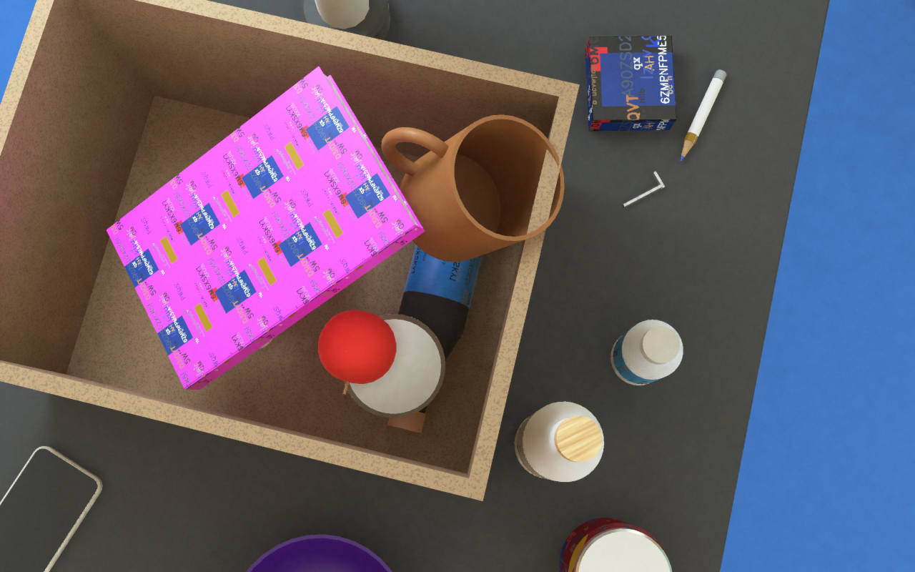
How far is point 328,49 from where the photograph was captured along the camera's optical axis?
0.692 meters

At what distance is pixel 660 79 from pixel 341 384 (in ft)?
1.338

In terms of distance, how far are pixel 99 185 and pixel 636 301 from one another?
1.623ft

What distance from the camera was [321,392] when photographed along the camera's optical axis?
2.796 feet

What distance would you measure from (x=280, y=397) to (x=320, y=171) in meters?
0.264

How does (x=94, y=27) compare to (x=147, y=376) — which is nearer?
(x=94, y=27)

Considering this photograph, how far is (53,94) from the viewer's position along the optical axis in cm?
71.9

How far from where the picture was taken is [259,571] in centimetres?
79.3

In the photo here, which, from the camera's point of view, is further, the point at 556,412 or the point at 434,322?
the point at 434,322

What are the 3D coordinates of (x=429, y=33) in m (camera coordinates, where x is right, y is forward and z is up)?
(-0.028, 0.919, 0.247)

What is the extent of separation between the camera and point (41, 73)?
0.695 metres

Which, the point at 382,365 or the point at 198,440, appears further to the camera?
the point at 198,440

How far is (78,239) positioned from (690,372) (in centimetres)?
55.6

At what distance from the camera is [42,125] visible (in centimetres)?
71.5

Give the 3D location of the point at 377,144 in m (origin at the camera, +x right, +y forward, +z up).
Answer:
(-0.076, 0.887, 0.133)

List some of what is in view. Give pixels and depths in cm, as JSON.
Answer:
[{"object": "box", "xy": [630, 83], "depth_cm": 87.5}, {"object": "bottle", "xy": [560, 442], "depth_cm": 61.8}]

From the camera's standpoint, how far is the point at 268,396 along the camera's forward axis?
2.795 feet

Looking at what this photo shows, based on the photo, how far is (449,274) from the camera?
2.662ft
